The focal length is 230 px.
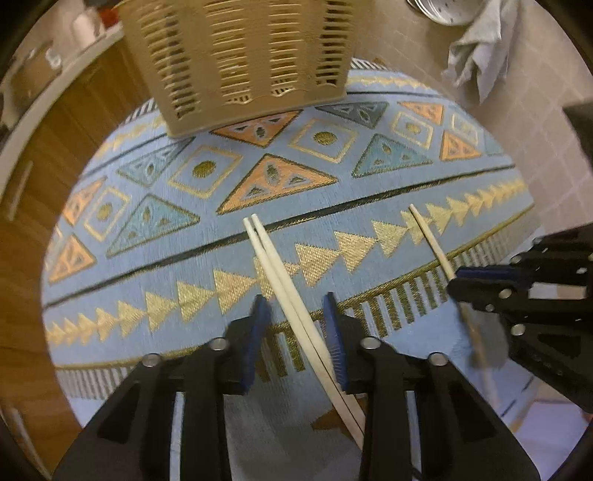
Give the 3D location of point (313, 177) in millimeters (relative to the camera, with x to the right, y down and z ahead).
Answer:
(12, -51, 164)

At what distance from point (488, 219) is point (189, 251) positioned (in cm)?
25.9

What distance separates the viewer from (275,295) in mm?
132

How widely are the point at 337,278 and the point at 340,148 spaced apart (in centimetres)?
10.8

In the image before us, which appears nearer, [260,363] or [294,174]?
[260,363]

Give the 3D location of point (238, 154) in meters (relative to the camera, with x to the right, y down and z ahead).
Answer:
(-0.047, -0.074, 0.170)

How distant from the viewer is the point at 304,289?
0.446ft

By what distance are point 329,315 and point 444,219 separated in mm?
129

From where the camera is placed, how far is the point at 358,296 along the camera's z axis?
13.5 centimetres

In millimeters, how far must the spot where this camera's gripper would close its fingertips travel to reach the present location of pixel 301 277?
18

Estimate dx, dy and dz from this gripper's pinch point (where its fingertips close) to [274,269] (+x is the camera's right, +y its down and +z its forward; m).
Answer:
(-0.013, -0.021, 0.005)

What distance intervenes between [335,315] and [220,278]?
0.076m

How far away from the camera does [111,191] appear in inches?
6.15

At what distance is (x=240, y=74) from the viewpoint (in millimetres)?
140

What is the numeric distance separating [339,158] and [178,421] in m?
0.226

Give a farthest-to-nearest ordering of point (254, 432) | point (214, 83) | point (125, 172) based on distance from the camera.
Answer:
point (125, 172) > point (214, 83) > point (254, 432)

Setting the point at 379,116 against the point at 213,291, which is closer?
the point at 213,291

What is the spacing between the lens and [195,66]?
4.65 inches

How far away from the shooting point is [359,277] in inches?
5.49

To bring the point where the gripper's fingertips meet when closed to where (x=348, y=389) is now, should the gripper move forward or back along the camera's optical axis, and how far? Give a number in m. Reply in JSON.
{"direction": "back", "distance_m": 0.064}

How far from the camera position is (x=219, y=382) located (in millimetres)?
64

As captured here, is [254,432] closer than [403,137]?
Yes

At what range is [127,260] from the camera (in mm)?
137

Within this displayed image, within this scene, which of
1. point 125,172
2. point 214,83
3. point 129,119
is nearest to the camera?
point 214,83

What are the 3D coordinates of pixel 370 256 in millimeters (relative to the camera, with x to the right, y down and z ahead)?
(48, 7, 144)

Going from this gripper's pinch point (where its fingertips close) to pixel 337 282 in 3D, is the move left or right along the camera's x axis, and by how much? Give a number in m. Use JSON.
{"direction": "right", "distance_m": 0.025}

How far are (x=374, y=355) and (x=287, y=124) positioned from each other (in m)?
0.189
